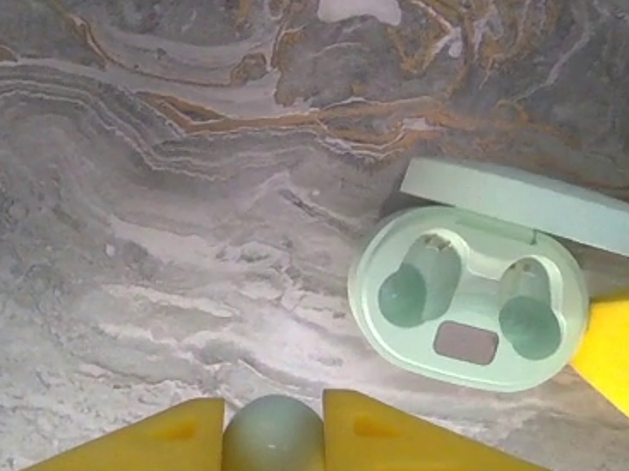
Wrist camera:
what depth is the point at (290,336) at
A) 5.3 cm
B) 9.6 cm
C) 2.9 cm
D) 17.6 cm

D

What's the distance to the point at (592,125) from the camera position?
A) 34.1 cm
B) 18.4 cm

B

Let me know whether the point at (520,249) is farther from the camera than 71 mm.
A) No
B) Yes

B

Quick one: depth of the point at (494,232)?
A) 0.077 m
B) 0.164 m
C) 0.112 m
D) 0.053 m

B

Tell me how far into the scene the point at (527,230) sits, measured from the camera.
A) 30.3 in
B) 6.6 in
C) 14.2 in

B

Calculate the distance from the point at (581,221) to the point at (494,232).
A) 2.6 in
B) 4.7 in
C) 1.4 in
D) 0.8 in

C

